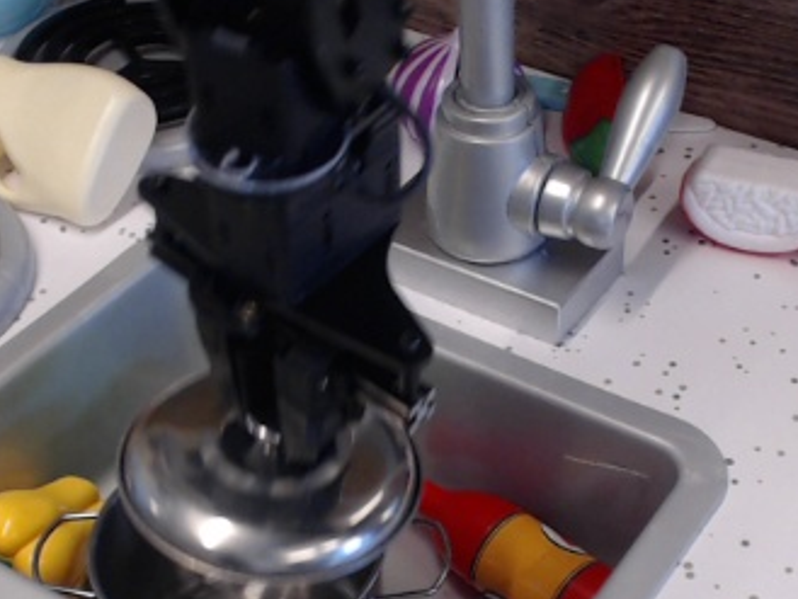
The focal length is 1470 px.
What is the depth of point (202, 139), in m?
0.357
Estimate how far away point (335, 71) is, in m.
0.331
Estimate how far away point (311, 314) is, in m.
0.386
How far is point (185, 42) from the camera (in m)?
0.337
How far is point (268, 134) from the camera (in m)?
0.345
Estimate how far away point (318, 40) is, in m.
0.317
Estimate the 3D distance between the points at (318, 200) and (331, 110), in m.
0.028
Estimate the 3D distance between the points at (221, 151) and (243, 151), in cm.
0.6
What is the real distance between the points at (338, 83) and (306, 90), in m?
0.009
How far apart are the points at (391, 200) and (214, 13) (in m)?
0.080
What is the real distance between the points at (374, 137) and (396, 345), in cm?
5.3
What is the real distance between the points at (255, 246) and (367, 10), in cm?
7.2
